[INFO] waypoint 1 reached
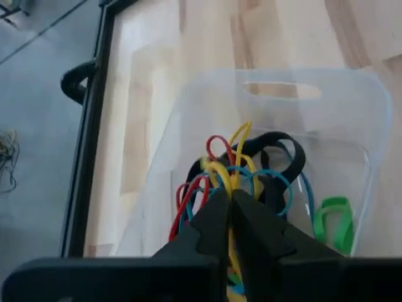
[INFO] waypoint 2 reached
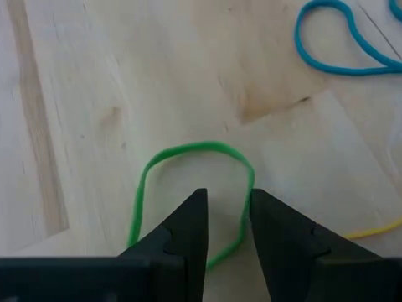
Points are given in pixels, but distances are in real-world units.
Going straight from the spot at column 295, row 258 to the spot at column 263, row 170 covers 51 mm.
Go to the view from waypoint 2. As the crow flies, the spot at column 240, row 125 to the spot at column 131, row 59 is 69 mm.
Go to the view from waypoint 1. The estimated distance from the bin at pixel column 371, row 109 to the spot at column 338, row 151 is 42 mm.
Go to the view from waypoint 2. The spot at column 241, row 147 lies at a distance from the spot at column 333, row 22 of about 78 mm.
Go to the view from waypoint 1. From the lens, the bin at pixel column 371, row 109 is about 209 mm away.
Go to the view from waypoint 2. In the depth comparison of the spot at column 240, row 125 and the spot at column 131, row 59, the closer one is the spot at column 240, row 125.
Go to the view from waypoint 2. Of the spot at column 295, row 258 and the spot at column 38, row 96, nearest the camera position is the spot at column 295, row 258.
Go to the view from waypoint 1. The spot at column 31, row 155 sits 2235 mm from the camera.
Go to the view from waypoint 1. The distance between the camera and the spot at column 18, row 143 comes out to 2429 mm.
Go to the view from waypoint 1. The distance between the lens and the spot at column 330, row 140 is 216 mm.
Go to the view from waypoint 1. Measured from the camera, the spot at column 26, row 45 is 3122 mm away.
